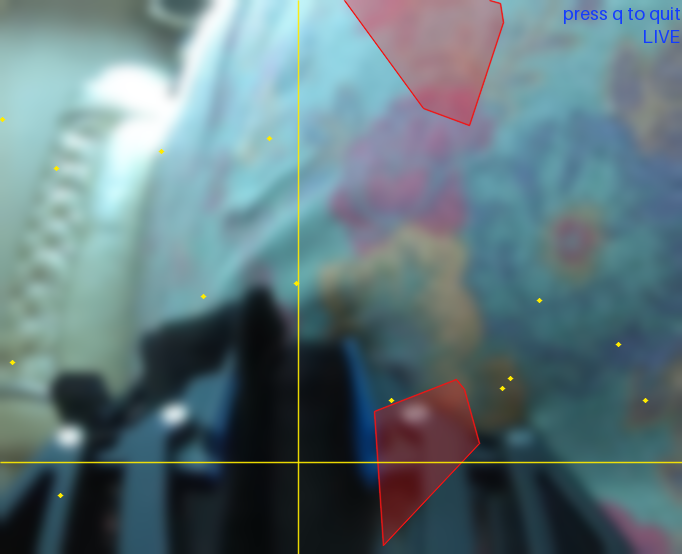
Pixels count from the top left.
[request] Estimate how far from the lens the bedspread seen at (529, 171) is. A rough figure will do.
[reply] 0.07 meters
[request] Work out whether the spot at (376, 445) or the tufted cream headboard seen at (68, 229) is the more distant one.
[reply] The tufted cream headboard seen at (68, 229)
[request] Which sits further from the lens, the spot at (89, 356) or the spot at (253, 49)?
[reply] The spot at (89, 356)
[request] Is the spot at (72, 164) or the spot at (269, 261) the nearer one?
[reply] The spot at (269, 261)
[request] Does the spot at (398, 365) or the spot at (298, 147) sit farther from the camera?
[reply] The spot at (298, 147)
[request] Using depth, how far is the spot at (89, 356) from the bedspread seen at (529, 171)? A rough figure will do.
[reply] 1.27 meters
